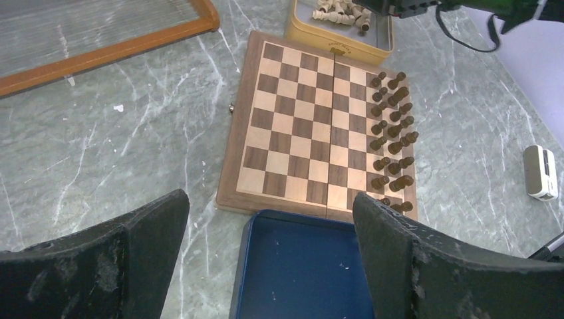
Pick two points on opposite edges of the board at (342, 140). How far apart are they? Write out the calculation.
True size: about 28.6 cm
Edge pixels: (232, 118), (412, 154)
Apparent size = sqrt((412 - 232)^2 + (154 - 118)^2) = 184 px
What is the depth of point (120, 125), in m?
0.377
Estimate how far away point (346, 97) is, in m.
0.460
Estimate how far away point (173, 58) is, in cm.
43.3
